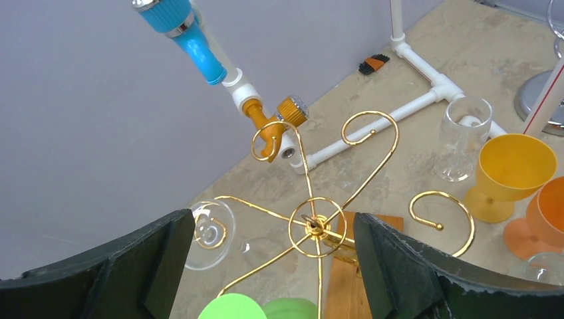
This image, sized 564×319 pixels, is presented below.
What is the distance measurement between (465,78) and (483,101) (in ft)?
0.890

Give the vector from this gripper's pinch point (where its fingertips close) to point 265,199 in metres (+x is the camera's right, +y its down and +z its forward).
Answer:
(-0.041, 0.067, 0.525)

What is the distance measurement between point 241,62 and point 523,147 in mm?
495

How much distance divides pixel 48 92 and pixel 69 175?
0.570 ft

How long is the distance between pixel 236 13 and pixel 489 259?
60.9 centimetres

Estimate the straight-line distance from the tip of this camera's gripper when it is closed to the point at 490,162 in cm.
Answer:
40.9

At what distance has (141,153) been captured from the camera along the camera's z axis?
1.961 ft

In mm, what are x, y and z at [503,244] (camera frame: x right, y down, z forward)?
(365, 140, 474)

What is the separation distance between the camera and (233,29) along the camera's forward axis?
20.96 inches

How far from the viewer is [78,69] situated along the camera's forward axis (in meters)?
0.450

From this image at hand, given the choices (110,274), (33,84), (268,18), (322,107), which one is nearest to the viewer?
(110,274)

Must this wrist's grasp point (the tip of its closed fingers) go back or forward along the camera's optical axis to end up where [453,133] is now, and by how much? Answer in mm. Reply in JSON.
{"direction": "forward", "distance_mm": 283}

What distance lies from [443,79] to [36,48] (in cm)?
73.5

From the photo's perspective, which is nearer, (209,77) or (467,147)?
(209,77)

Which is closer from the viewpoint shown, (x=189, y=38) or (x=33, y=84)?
(x=189, y=38)

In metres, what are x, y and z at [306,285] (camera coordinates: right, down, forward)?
(0.041, 0.242, 0.552)

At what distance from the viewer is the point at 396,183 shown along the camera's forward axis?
0.583 m

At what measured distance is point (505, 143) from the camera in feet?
1.317

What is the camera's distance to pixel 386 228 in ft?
0.344

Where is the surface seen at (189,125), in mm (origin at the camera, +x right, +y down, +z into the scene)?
(-206, -74, 616)

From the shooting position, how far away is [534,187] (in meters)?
0.354

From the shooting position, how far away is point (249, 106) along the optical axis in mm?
402

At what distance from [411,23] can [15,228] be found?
101.2cm

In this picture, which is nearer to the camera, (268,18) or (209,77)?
(209,77)

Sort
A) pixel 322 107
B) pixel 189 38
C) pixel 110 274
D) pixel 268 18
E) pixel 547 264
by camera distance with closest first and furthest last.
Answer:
pixel 110 274
pixel 189 38
pixel 547 264
pixel 268 18
pixel 322 107

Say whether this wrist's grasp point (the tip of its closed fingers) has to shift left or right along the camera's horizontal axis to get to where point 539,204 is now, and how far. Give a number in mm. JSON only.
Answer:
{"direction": "right", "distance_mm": 317}

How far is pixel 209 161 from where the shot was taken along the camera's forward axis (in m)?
0.707
